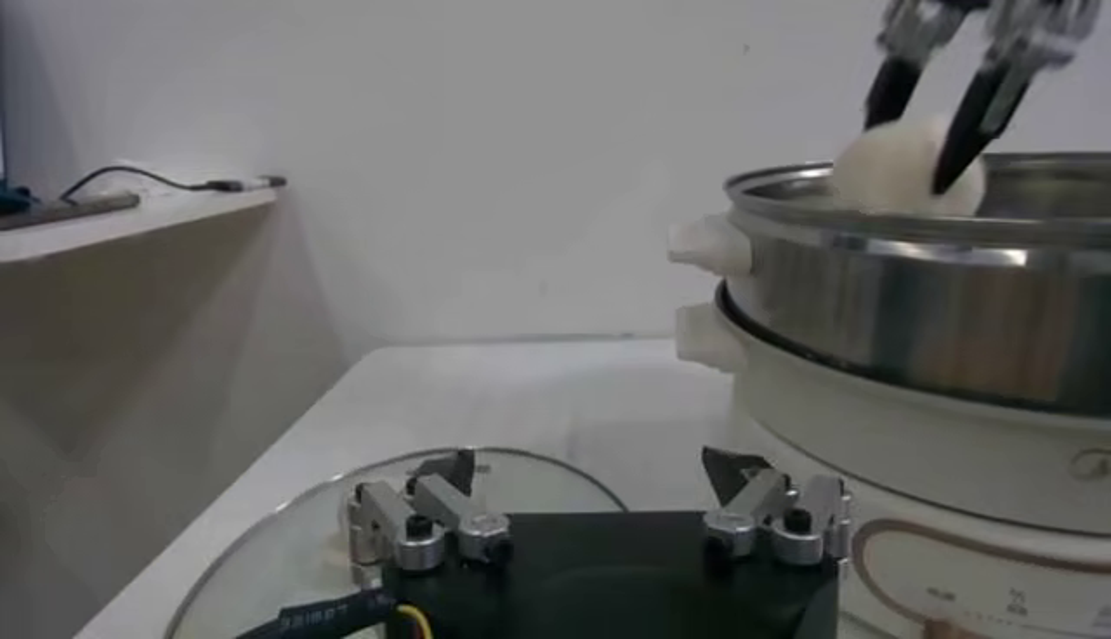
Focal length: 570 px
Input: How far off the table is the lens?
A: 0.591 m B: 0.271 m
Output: B
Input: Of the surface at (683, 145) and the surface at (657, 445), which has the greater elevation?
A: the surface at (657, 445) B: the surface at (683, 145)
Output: B
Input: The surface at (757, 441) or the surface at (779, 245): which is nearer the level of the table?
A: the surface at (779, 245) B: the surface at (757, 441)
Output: B
